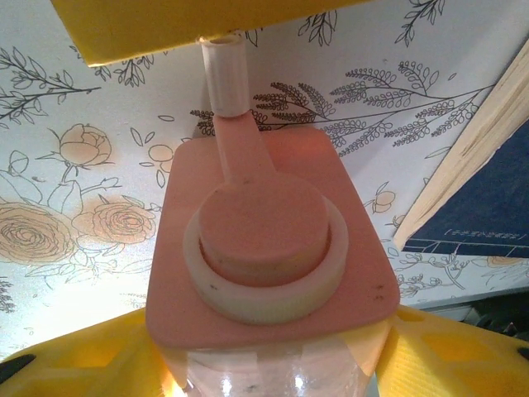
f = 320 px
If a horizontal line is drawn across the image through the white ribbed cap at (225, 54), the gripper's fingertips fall below it.
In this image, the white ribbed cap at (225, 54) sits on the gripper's left.
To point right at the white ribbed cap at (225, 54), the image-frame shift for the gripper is up.
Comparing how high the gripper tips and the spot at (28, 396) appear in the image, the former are higher.
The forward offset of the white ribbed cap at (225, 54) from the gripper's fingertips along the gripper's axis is 28 mm.
